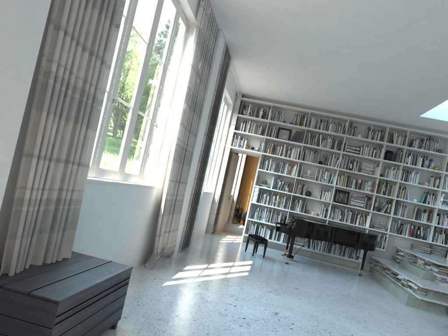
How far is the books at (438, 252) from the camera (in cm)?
811.5
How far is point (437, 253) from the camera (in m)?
8.117
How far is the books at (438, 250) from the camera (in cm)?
812.4
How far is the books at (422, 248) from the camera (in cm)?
817.0
